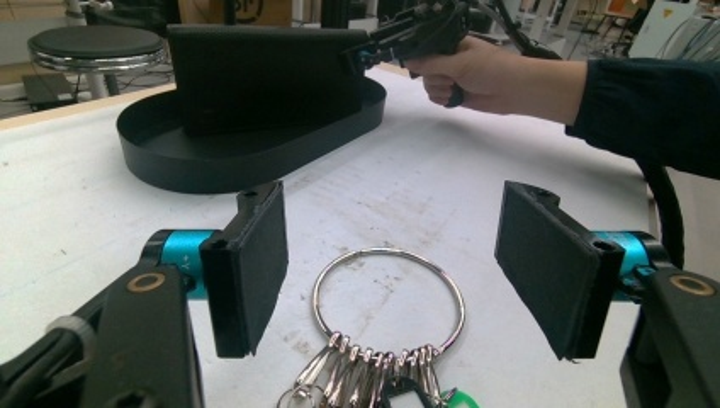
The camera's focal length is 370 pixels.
Give the pixel coordinates of the white mat. Answer n/a if you can't see it.
Answer: [440, 186]
Does the camera see the surface at [140, 318] from a shorter distance than the surface at [374, 339]?
Answer: yes
